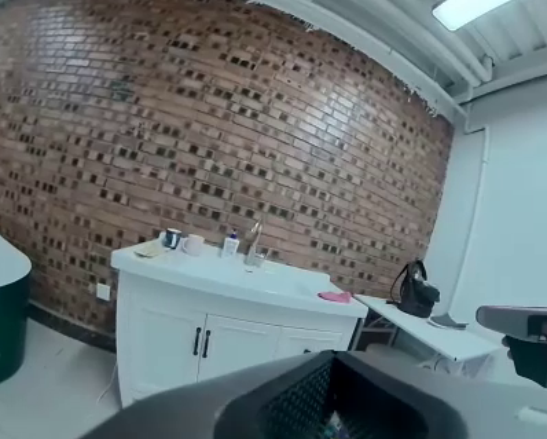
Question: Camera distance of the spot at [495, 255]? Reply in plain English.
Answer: In this image, the depth of the spot at [495, 255] is roughly 0.837 metres.

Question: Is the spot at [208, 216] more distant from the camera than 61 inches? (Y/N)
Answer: N

